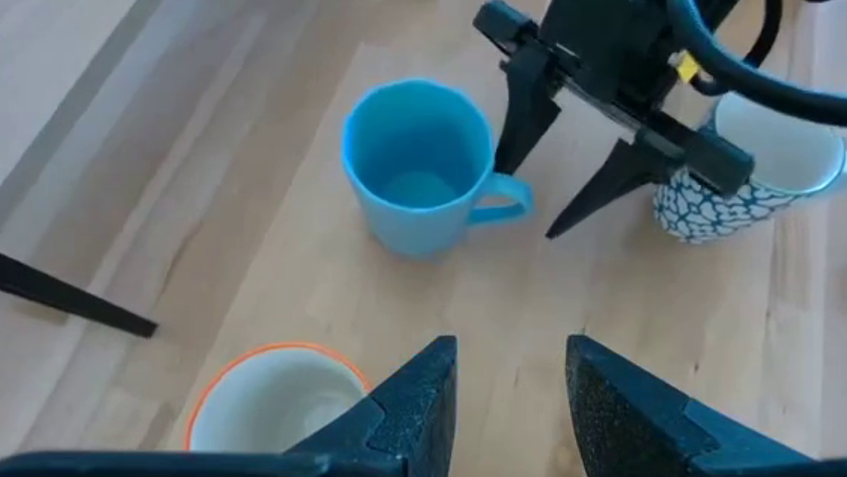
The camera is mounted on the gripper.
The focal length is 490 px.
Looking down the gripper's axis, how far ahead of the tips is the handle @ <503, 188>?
20.4 cm
